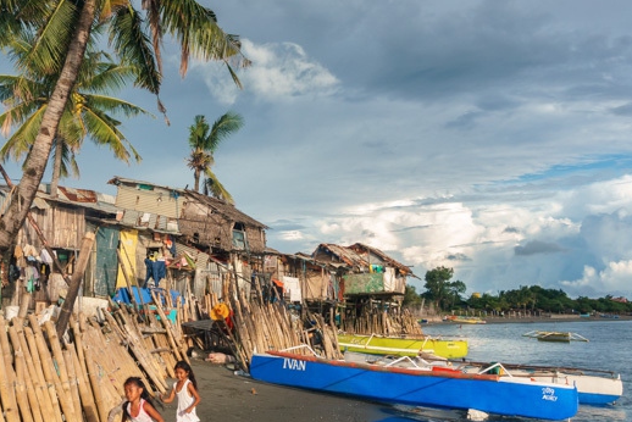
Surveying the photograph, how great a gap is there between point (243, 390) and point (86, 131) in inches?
488

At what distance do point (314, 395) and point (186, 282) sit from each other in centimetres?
906

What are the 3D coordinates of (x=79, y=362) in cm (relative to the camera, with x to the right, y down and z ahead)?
(-288, 186, 845)

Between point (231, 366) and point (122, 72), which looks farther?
point (122, 72)

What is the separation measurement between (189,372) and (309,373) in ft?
30.5

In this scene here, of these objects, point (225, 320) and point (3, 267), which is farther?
point (225, 320)

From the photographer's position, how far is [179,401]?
9.87 metres

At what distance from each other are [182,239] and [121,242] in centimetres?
467

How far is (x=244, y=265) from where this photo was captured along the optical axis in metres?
30.9

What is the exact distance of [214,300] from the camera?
23.9 meters

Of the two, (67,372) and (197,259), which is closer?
(67,372)

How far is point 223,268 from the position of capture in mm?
27406

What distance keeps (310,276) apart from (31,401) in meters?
29.4

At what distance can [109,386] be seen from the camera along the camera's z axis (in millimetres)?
9485

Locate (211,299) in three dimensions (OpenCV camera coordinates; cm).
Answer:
(-356, 297, 2387)

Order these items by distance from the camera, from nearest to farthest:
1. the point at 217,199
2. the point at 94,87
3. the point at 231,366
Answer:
1. the point at 231,366
2. the point at 94,87
3. the point at 217,199

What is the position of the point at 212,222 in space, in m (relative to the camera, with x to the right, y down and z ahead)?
(-4.58, 0.51, 30.92)

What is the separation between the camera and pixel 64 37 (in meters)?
14.0

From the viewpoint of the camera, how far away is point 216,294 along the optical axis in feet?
84.8

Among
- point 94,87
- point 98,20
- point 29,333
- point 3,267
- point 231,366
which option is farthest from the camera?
point 94,87

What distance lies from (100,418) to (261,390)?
9.78 meters

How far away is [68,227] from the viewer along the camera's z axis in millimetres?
20976

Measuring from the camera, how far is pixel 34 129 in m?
22.2
